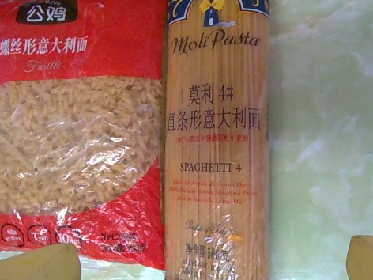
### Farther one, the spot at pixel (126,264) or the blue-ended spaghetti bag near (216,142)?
The spot at pixel (126,264)

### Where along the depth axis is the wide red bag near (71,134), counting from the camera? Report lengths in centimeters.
Approx. 23.6 centimeters

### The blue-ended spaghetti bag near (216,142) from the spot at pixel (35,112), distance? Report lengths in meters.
Approx. 0.144 meters

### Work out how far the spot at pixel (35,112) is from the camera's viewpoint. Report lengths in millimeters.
Approx. 244 millimeters

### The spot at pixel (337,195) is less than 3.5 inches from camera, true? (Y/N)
N

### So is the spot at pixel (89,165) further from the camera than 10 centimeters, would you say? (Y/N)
Y

